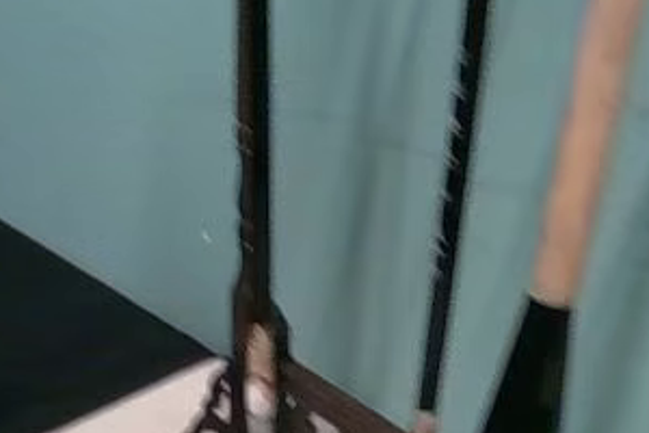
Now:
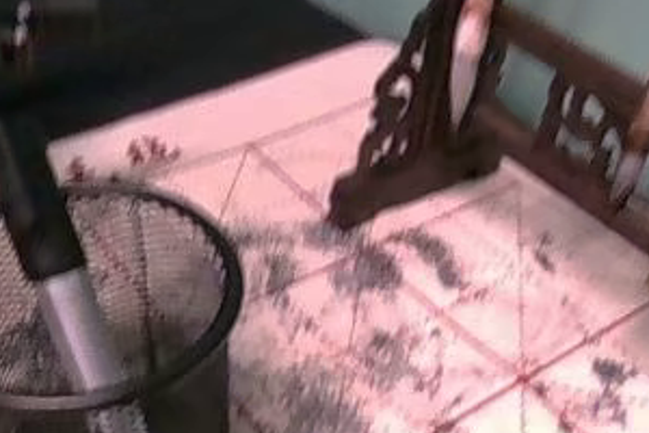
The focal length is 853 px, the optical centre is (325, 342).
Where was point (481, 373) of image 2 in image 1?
out of view
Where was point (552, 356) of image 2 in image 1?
out of view
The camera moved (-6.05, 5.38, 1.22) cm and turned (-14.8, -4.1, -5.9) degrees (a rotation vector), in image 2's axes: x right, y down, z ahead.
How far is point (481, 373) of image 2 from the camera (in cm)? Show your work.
Same point in image 1: out of view, so can't triangulate
Estimated depth ≈ 36.9 cm
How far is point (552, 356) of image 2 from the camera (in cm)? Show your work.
Same point in image 1: out of view, so can't triangulate
Estimated depth ≈ 37.7 cm
